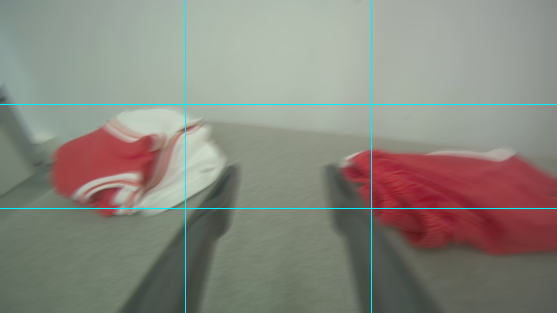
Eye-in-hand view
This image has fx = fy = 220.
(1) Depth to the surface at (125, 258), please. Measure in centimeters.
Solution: 18.5 cm
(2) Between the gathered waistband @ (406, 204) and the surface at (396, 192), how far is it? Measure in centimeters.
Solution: 1.4 cm
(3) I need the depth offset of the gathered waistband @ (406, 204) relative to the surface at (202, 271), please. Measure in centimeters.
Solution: 13.7 cm
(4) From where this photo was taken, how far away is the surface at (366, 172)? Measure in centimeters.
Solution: 25.1 cm
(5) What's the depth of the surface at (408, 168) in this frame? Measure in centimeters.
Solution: 24.1 cm
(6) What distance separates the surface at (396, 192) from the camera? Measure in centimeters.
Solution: 21.1 cm
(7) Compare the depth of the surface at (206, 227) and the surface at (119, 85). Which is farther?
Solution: the surface at (119, 85)
